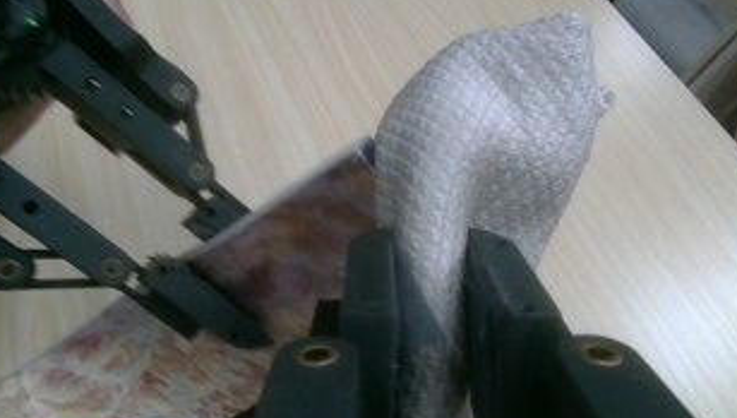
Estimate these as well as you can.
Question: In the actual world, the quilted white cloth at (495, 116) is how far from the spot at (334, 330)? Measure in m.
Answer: 0.051 metres.

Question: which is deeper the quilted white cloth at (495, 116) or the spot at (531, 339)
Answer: The quilted white cloth at (495, 116).

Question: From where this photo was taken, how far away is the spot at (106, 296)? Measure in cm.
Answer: 22.3 centimetres.

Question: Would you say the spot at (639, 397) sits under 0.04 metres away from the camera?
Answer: No.

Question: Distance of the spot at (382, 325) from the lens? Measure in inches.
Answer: 2.9 inches.

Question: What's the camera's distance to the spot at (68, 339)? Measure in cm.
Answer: 20.4 centimetres.

